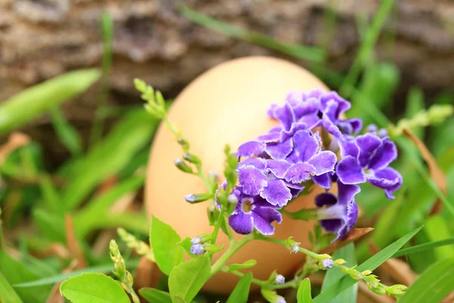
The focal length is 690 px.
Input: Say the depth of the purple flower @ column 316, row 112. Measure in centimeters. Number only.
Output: 15.1
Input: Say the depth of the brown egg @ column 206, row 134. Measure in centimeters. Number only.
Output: 16.1
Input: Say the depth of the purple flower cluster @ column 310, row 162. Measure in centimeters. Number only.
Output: 13.9
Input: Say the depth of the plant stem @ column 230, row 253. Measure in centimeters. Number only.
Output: 13.7
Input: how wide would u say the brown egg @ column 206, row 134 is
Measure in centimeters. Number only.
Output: 4.0
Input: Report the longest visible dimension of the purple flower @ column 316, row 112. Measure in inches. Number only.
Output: 0.8
